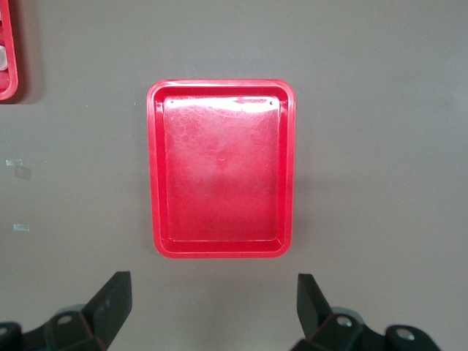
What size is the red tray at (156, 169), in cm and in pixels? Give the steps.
Actual size ≈ 32.9 cm
Edge pixels: (221, 80), (221, 257)
Apparent size = 257 − 80 = 177 px
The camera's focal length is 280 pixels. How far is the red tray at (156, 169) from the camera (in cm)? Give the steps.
Distance = focal length × actual size ÷ apparent size = 280 × 32.9 ÷ 177 = 52.0 cm
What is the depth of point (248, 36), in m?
0.51
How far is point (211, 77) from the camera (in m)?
0.52
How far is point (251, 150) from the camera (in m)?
0.54
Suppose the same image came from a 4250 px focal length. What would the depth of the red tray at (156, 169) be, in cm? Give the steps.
Distance = focal length × actual size ÷ apparent size = 4250 × 32.9 ÷ 177 = 790.0 cm
